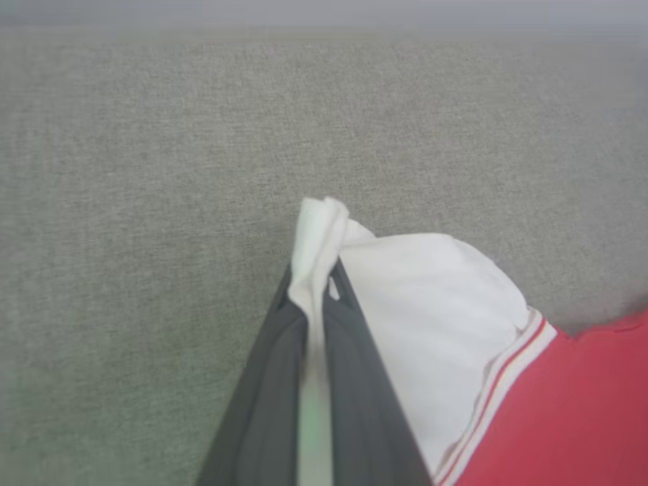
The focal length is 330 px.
| camera-nearest of pixel (311, 165) and pixel (67, 368) | pixel (67, 368) |
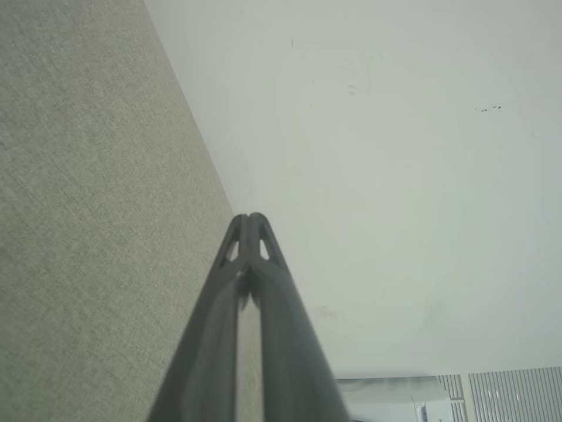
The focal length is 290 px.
| camera-nearest of pixel (140, 384) and pixel (16, 355) | pixel (16, 355) |
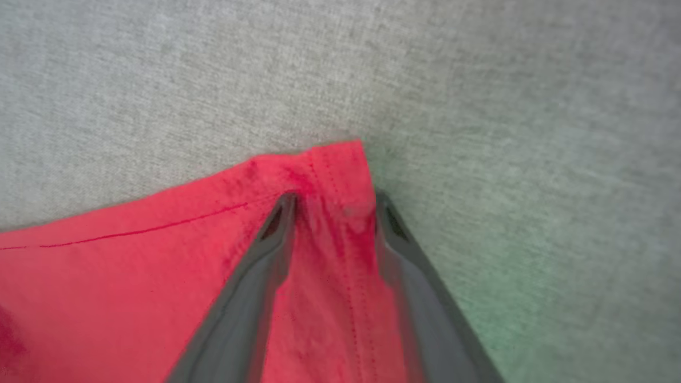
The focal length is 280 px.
| camera-nearest of pixel (41, 32) and pixel (449, 77) | pixel (449, 77) |
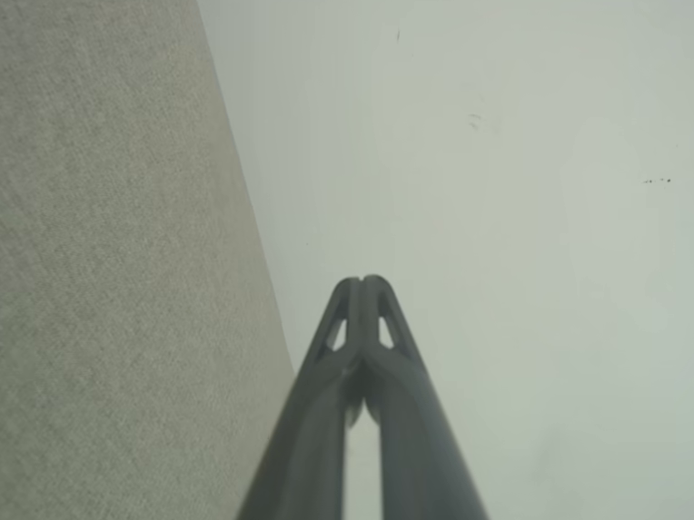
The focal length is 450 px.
| camera-nearest of pixel (661, 436) and pixel (49, 186) | pixel (49, 186) |
